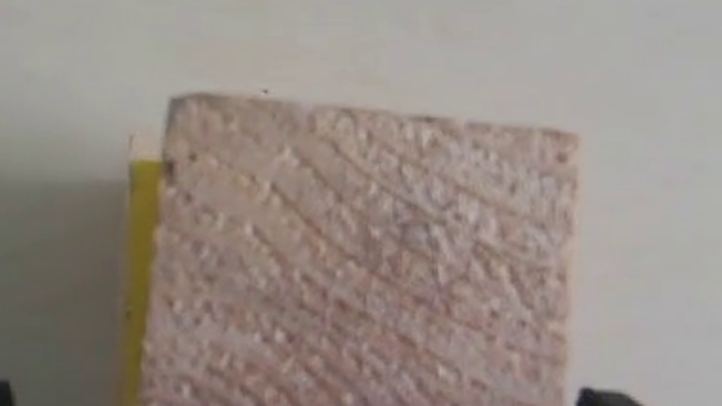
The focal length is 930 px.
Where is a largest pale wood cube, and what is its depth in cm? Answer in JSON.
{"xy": [355, 361], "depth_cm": 10.6}
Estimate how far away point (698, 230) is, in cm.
31.9
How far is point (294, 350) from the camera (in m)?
0.105
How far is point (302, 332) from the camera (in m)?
0.106
